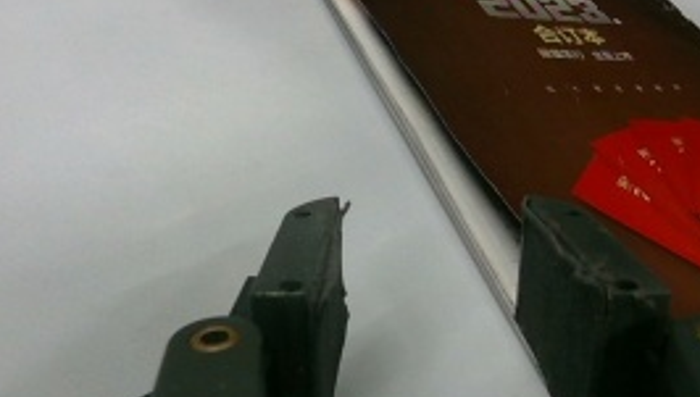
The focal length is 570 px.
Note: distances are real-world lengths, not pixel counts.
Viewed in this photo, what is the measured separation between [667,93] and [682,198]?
7.1 centimetres

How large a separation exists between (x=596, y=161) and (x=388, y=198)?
8.0 cm

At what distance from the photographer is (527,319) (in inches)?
3.82

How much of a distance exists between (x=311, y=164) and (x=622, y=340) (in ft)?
0.371

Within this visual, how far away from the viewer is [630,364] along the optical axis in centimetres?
7.0

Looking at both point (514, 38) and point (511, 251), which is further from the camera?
point (514, 38)

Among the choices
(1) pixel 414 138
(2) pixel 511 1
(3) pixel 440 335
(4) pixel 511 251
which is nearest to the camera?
(3) pixel 440 335

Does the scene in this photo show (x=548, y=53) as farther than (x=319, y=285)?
Yes

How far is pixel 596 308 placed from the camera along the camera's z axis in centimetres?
7.1

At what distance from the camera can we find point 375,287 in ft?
0.475

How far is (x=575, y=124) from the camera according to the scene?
207 millimetres

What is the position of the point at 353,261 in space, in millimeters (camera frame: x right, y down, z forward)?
(1, 16, 149)

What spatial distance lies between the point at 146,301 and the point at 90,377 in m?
0.019

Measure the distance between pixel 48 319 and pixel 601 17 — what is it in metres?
0.271

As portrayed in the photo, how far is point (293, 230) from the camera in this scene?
90 mm

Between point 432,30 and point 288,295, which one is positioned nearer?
point 288,295

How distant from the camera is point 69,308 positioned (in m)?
0.123

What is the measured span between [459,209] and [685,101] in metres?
0.146

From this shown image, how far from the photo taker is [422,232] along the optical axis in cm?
16.2

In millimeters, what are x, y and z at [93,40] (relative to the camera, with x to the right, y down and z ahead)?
(-79, -49, 183)

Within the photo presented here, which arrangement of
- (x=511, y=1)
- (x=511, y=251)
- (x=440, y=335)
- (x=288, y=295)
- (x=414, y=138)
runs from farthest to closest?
(x=511, y=1) → (x=414, y=138) → (x=511, y=251) → (x=440, y=335) → (x=288, y=295)

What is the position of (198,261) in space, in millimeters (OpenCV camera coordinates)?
(-36, 15, 138)

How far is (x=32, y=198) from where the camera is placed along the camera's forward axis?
0.139 m
